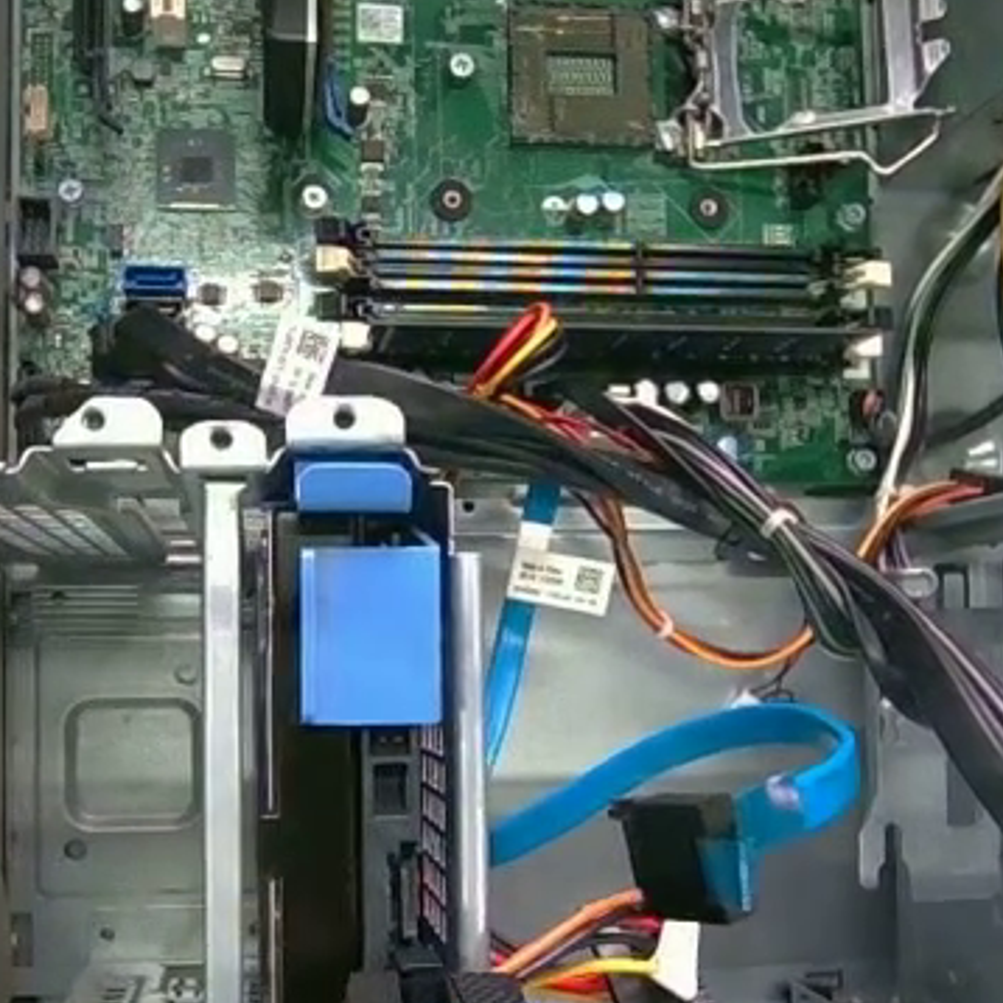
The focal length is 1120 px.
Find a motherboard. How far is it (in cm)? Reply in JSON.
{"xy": [586, 107], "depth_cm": 32.0}
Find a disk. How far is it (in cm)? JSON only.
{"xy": [368, 640], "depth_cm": 16.4}
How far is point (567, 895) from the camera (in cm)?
32.6
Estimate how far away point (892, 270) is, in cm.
33.7
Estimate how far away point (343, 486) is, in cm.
16.1
